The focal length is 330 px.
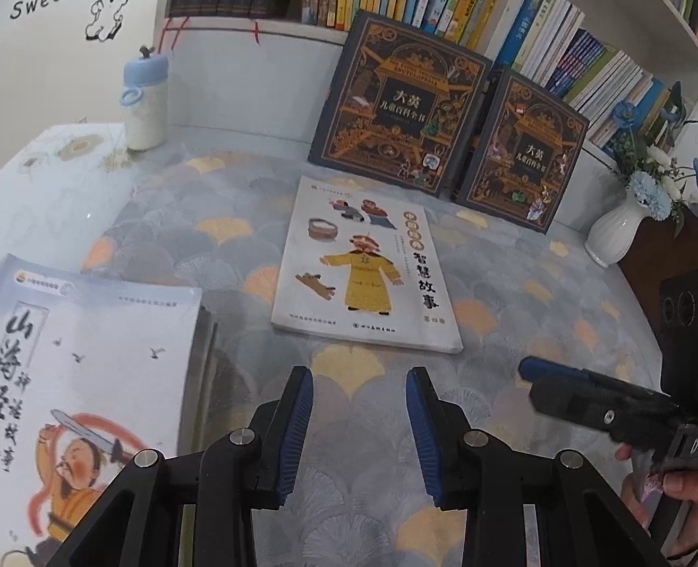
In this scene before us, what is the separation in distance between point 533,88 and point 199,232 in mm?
498

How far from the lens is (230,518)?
49mm

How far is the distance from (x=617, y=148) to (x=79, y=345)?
824 mm

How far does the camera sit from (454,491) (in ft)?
0.199

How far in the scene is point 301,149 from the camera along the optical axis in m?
0.465

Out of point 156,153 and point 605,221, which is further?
point 605,221

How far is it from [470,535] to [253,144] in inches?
19.83

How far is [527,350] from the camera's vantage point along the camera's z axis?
30.7 centimetres

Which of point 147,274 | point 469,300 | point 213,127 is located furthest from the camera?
point 213,127

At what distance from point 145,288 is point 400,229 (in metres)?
0.286

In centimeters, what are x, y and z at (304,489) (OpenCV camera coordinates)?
(-2.9, 13.0, 17.5)

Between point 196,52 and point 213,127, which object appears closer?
point 196,52

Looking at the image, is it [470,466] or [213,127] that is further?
[213,127]

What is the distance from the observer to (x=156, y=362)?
0.463 ft

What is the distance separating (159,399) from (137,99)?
0.376 metres

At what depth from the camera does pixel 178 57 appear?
0.354 metres

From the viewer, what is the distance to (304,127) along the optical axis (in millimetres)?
463

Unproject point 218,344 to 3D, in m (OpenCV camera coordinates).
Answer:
(-0.097, 0.045, 0.225)

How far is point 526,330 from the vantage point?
326mm

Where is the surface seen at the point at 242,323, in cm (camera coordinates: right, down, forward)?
(-8.3, 3.1, 24.3)

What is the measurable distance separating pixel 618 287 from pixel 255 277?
2.173ft

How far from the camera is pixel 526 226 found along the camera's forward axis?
499 millimetres

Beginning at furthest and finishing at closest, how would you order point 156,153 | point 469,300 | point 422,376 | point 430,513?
1. point 156,153
2. point 469,300
3. point 430,513
4. point 422,376
